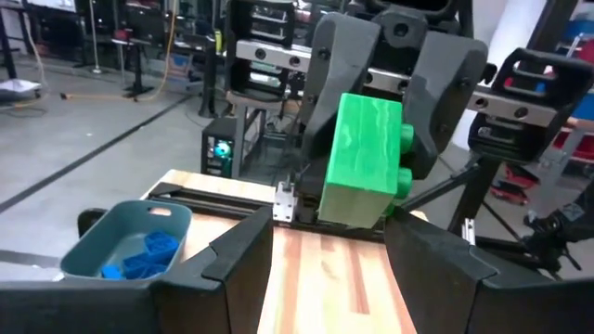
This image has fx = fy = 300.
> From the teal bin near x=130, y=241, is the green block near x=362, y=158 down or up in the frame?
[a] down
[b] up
[b]
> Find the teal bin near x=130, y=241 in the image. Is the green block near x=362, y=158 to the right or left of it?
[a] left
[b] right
[b]
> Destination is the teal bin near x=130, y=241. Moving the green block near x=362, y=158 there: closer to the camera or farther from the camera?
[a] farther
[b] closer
[a]
